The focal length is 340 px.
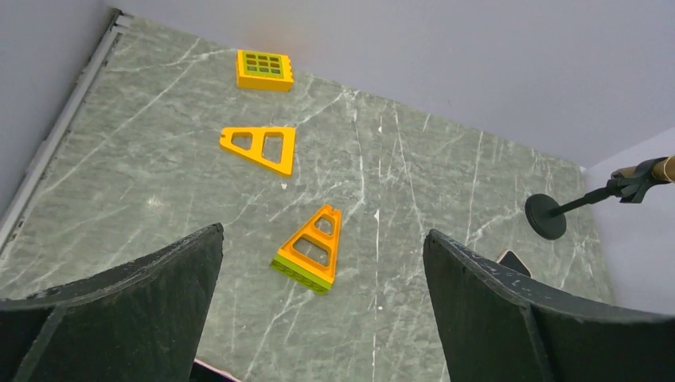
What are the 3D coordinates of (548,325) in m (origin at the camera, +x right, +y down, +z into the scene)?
(0.039, 0.024, 0.062)

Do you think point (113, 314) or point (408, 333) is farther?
point (408, 333)

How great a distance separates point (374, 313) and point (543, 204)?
0.505 meters

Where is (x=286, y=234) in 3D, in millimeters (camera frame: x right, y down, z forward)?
(-82, 67, 557)

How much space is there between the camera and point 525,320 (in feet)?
0.225

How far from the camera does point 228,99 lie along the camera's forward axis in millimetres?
622

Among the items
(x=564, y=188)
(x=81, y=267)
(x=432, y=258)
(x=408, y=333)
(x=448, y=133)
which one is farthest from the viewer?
(x=564, y=188)

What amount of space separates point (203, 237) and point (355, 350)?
1.510ft

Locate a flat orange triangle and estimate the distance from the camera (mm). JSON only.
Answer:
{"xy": [260, 146], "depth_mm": 590}

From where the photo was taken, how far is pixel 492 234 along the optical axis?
715 millimetres

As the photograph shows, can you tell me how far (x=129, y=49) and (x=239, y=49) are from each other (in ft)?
0.636

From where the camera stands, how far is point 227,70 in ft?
2.122

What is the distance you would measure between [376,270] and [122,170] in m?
0.428

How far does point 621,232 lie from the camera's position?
821 mm

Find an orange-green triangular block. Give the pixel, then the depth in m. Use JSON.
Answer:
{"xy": [310, 251], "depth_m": 0.558}

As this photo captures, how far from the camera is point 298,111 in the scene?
666mm

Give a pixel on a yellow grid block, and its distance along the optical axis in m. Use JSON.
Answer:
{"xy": [265, 69], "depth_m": 0.641}

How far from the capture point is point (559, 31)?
23.31 inches

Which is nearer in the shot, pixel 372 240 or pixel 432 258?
pixel 432 258

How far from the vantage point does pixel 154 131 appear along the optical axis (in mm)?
549
